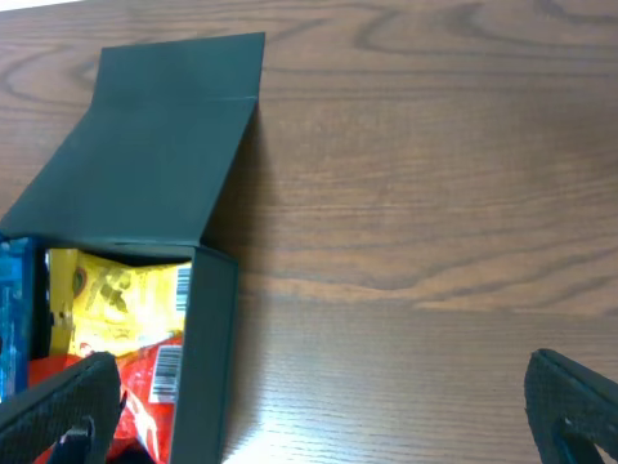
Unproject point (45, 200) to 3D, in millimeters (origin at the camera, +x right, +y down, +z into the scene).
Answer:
(-236, -28, 376)

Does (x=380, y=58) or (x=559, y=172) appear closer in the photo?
(x=559, y=172)

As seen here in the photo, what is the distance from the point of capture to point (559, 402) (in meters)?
0.082

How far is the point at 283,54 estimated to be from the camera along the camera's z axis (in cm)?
42.9

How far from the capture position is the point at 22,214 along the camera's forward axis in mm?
369

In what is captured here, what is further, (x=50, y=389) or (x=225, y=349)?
(x=225, y=349)

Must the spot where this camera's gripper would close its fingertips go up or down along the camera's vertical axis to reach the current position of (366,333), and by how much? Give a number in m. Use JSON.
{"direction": "down", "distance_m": 0.051}

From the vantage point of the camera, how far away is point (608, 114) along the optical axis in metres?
0.342

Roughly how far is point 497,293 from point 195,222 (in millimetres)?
247

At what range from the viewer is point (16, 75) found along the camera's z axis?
20.22 inches

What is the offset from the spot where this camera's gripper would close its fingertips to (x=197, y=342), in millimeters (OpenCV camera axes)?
(-86, 49, 224)

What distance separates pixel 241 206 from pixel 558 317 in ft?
0.940

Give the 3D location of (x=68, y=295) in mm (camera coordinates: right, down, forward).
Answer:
(-212, 56, 370)

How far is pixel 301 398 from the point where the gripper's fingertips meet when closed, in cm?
27.8

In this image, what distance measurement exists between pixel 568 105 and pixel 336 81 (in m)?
0.207

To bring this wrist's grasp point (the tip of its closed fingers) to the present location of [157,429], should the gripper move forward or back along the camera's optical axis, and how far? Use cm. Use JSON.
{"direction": "forward", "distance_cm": 21.4}

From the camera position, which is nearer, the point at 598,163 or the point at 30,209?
the point at 598,163

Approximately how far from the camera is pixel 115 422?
0.097 m

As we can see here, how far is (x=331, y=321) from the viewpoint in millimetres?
360

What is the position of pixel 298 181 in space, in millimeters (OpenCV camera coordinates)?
(-10, -48, 395)

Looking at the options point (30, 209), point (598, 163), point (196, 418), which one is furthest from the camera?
point (30, 209)

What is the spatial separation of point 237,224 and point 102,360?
1.026 ft

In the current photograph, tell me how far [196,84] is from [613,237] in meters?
0.413

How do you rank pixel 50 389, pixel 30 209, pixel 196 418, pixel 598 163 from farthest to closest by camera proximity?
pixel 30 209 > pixel 598 163 > pixel 196 418 > pixel 50 389

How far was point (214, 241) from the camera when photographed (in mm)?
402

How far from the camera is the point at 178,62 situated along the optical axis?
45.8cm

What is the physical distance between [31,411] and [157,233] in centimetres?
26.7
